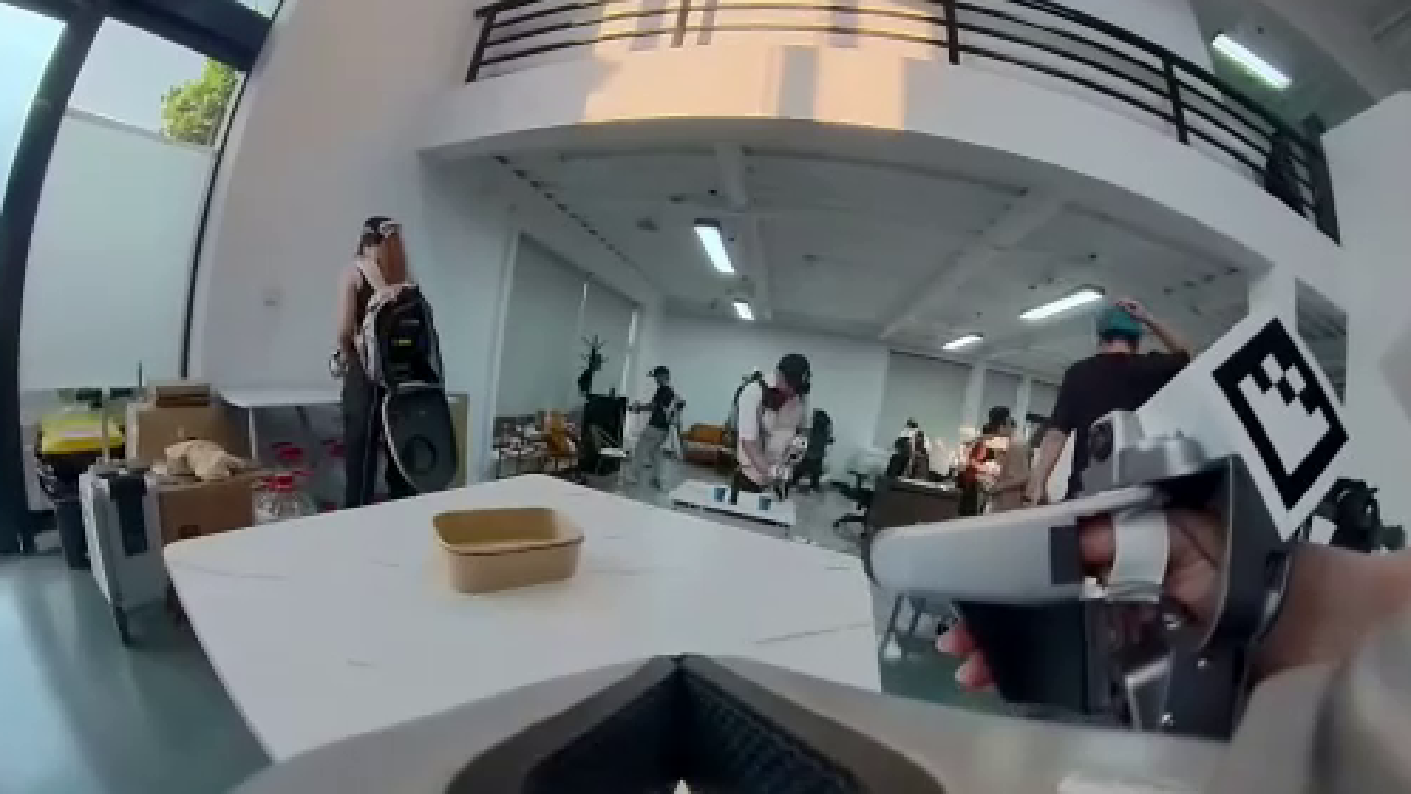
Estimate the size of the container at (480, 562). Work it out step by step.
Physical size ≈ 14.2 cm
Opposite edges: (445, 553), (578, 543)
Apparent size = √((578 − 445)² + (553 − 543)²) = 133 px
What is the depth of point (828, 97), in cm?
161.0
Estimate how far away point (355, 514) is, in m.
0.534
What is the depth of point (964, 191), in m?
2.204
